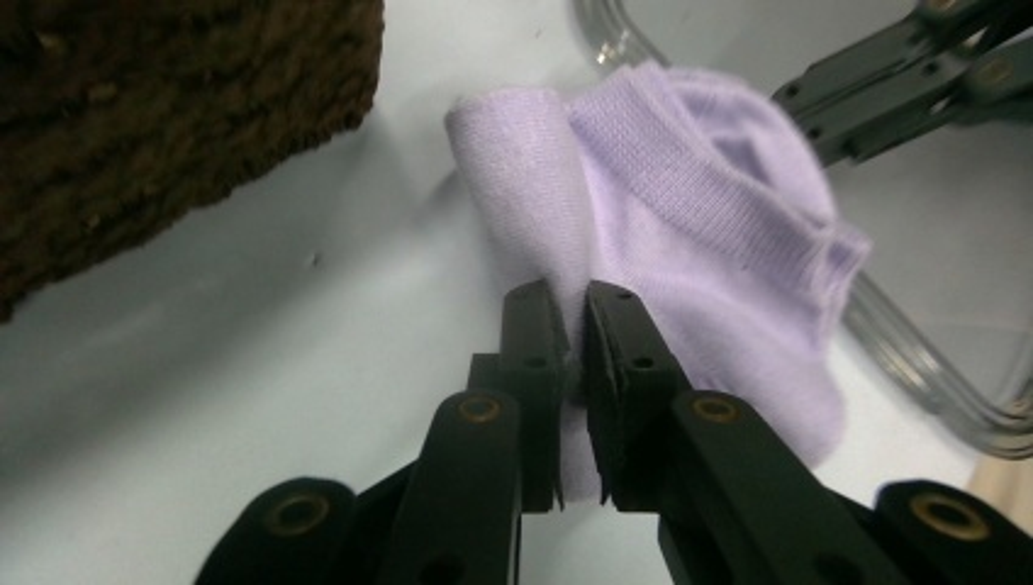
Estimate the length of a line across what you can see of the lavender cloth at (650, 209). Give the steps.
True span ≈ 8.4 cm
Endpoints: (456, 110), (842, 307)
Span in the image = √((842 − 456)² + (307 − 110)²) = 433 px
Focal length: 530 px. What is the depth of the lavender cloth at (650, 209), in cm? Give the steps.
Distance from the camera = focal length × true span ÷ span in the image = 530 × 8.4 ÷ 433 = 10.3 cm
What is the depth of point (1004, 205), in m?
0.19
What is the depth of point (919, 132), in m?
0.13
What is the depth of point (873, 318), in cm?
15.3
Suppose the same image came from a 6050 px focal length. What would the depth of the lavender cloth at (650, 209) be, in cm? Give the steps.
Distance from the camera = focal length × true span ÷ span in the image = 6050 × 8.4 ÷ 433 = 117.4 cm
